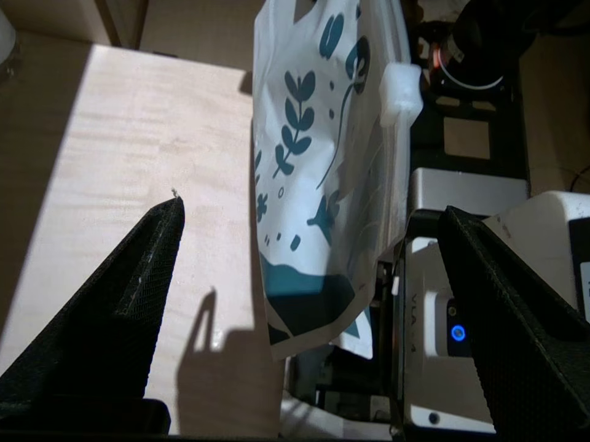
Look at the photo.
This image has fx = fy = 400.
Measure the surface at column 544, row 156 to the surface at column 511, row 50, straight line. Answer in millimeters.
About 1053 mm apart.
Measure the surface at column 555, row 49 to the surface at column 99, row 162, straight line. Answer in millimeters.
About 1703 mm apart.
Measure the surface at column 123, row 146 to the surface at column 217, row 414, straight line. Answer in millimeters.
About 225 mm apart.
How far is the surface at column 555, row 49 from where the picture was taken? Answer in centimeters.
About 148.2 cm.
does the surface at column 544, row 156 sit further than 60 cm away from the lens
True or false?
true
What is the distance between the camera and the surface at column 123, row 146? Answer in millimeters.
It's about 330 mm away.
